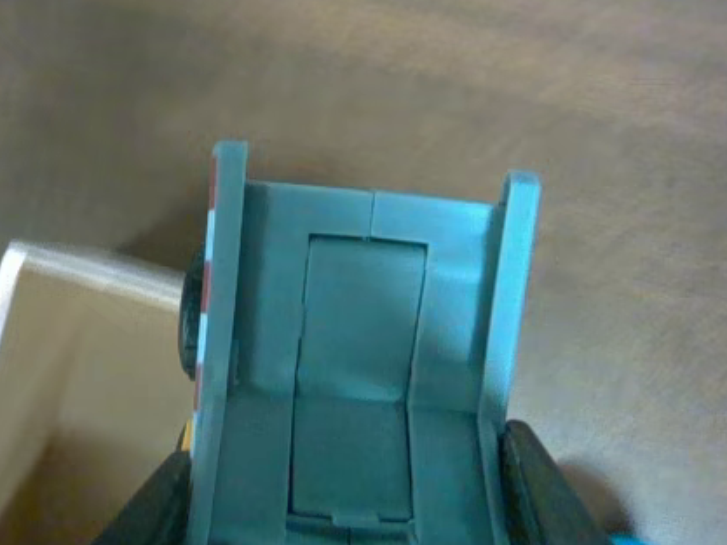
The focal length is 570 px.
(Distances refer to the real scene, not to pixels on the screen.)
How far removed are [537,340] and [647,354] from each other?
6.3 cm

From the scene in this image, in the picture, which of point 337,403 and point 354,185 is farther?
point 354,185

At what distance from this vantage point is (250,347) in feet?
0.288

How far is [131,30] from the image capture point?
31.9 centimetres

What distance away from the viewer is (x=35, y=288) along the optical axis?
0.244 meters

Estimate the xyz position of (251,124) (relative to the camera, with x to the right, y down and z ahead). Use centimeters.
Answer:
(-6.6, -8.6, 32.5)

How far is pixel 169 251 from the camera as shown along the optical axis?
1.050 feet

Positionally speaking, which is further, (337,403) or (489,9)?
(489,9)

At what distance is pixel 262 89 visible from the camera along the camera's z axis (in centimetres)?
32.5

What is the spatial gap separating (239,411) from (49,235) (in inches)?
11.25

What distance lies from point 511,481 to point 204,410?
0.148 ft

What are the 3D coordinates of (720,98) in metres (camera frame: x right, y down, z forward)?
(0.201, -0.099, 0.347)

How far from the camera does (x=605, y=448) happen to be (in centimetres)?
34.1

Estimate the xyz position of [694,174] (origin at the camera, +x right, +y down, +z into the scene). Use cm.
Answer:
(18.6, -5.5, 34.5)

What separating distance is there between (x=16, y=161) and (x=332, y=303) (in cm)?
30.9

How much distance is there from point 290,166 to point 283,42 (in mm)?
73

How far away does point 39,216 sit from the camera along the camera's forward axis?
0.314 metres

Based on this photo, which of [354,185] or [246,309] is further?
[354,185]

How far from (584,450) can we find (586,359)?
0.052 meters

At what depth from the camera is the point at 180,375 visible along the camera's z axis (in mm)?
319

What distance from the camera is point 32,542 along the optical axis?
310mm
